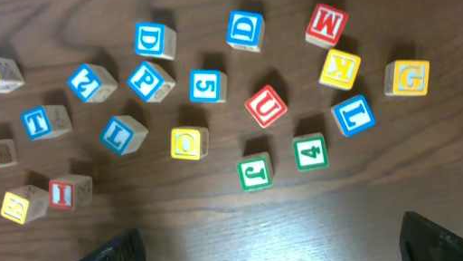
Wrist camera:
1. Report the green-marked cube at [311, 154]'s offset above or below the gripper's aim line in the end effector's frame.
6.2 centimetres down
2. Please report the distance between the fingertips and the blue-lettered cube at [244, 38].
22.4 centimetres
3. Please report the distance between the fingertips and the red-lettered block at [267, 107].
19.8 centimetres
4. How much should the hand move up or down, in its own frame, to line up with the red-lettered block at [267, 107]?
2.1 centimetres down
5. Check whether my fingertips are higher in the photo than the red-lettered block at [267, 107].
no
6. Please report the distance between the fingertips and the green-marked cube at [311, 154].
19.4 centimetres
